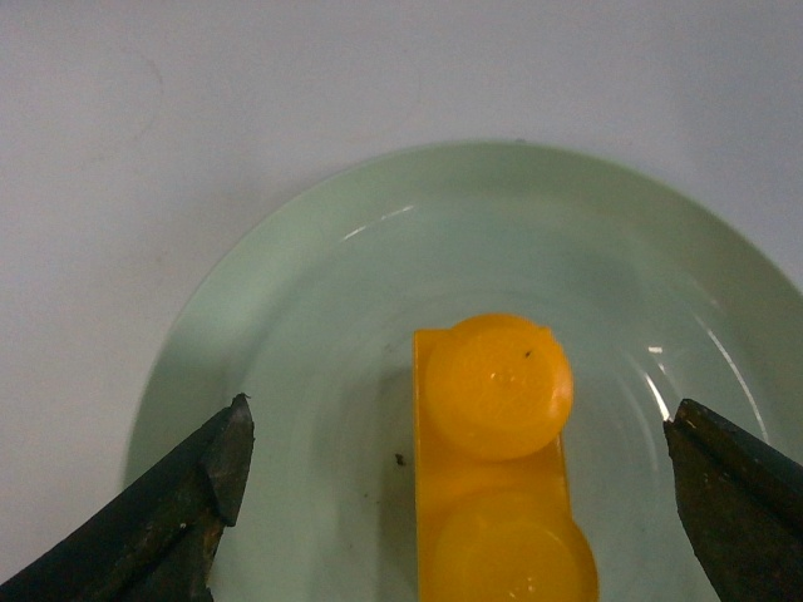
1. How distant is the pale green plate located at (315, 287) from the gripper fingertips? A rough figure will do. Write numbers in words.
Seven centimetres.
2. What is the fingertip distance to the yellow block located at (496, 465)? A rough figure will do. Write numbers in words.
One centimetre.
